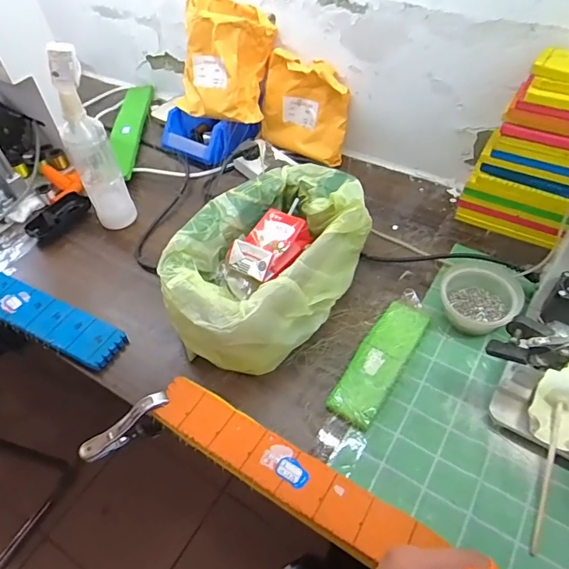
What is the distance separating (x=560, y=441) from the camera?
17.98 inches

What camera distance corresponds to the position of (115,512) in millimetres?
1067

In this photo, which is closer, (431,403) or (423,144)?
(431,403)

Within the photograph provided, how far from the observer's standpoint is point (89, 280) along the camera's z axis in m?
0.709

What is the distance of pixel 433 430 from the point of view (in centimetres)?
50.4

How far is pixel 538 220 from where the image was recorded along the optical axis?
61.9 cm

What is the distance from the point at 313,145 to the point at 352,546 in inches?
25.31

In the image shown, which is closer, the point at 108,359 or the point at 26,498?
the point at 108,359

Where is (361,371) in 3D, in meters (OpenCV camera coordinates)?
(0.093, 0.105, 0.543)

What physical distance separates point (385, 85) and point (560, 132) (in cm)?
28.7

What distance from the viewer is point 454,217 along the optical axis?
2.341 ft

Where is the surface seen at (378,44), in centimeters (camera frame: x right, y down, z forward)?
(14.5, -36.8, 68.7)

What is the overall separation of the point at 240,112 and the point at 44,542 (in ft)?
3.426

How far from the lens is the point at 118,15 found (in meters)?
0.942

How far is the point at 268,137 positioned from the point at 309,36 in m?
0.195

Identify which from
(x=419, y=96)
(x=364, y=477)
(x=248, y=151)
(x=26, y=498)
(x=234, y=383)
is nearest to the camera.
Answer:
(x=364, y=477)

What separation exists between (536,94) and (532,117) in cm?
3.0

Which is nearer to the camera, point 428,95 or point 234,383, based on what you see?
point 234,383

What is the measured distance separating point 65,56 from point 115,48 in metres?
0.502

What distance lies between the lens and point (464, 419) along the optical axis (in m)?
0.507

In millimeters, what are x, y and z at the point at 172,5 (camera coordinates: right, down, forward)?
(-215, -535, 855)

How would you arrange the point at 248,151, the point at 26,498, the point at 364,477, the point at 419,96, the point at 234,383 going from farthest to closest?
the point at 26,498, the point at 248,151, the point at 419,96, the point at 234,383, the point at 364,477

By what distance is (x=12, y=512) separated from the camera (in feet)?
3.751
